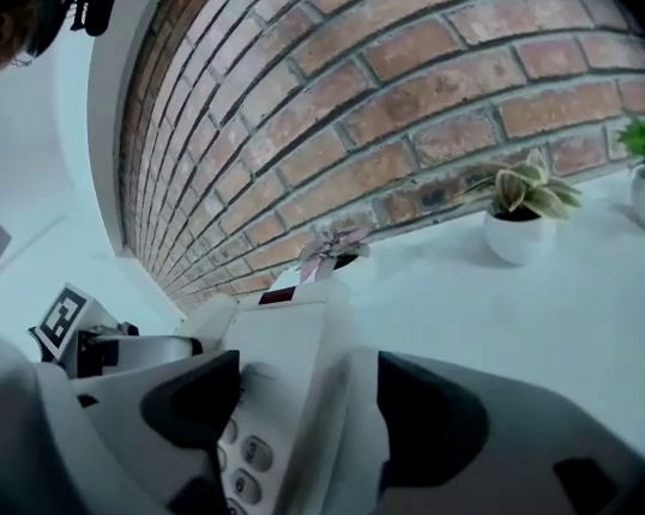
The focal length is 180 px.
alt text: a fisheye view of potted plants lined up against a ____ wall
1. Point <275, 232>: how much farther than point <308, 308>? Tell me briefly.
247 millimetres.
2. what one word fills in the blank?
brick
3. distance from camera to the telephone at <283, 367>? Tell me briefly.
That's 84 millimetres.
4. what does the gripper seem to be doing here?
grasping a device with buttons
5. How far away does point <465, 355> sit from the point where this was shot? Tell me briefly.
Roughly 89 millimetres.
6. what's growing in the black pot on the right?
the pot is white, with a leafy green plant
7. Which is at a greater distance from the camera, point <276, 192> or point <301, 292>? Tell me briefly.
Point <276, 192>, I'd say.
